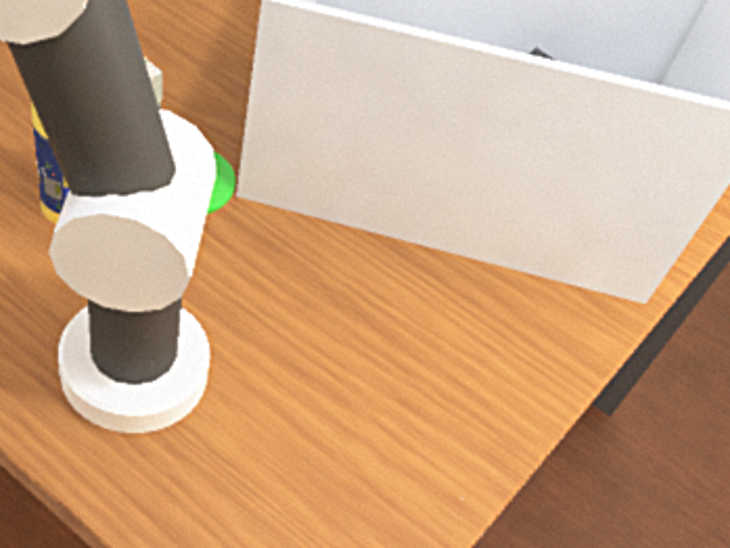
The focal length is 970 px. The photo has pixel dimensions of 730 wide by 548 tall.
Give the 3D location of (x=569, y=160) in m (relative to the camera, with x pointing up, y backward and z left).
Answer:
(0.092, -0.869, -0.166)

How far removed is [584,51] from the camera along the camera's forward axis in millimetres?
1134

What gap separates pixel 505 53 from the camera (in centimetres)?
81.1

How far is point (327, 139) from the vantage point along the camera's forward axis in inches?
35.29

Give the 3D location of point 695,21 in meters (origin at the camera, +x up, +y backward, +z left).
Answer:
(0.250, -1.091, -0.325)

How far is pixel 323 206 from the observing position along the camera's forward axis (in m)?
0.956

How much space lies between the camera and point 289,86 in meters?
0.862

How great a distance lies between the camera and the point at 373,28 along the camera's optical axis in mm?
809

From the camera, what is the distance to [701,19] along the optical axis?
3.515ft

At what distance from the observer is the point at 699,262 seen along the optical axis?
3.359ft

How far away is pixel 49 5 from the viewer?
0.487 m

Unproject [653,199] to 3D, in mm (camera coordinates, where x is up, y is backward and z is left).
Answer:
(59, -885, -237)
